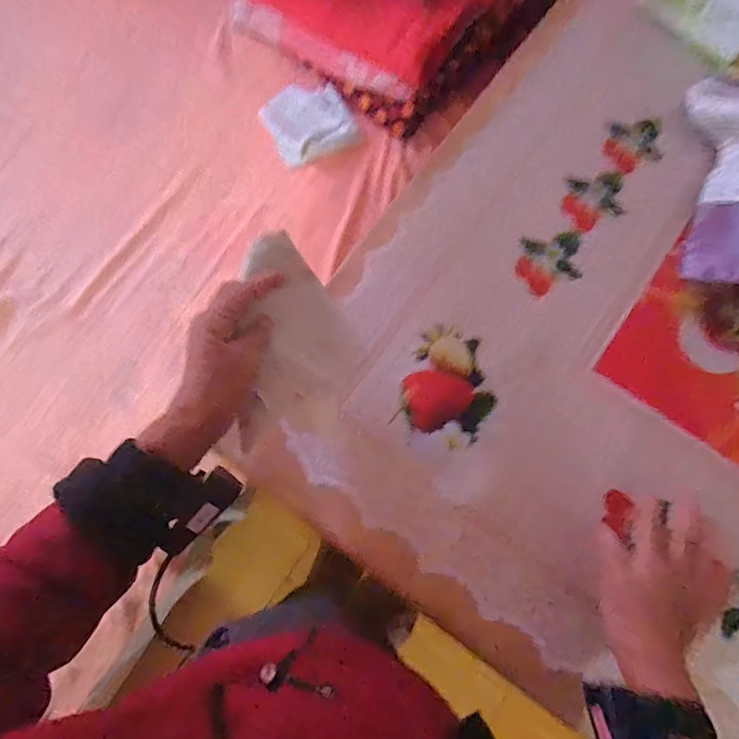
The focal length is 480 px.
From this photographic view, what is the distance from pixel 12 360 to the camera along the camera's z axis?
79.8 cm

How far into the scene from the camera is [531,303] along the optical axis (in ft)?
1.734

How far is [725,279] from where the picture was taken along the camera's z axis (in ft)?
1.668

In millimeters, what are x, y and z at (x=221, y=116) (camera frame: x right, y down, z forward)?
(-276, -472, 902)

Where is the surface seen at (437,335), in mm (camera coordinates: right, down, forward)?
(73, -35, 510)

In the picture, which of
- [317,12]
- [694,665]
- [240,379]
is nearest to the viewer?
[240,379]

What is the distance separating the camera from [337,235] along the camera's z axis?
850mm

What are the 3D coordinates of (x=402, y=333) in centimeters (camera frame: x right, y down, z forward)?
(3.5, -3.8, 50.9)

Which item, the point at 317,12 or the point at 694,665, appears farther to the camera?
the point at 317,12

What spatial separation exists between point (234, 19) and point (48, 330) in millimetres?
660

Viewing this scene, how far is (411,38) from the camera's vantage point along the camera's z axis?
2.451 feet

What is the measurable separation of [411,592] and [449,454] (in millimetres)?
135

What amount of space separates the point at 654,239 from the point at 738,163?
110 millimetres

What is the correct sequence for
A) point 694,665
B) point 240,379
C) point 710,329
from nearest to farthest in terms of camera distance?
point 240,379
point 694,665
point 710,329

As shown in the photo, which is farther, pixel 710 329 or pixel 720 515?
pixel 710 329

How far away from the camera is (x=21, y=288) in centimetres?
80.9

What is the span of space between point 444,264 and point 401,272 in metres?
0.049

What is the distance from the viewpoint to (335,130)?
2.824ft

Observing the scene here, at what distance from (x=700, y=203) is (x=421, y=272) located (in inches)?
12.58

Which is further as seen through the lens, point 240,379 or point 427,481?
point 427,481

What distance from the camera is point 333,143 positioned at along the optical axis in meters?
0.859

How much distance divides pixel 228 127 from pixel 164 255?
0.280m

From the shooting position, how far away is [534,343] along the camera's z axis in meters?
0.516
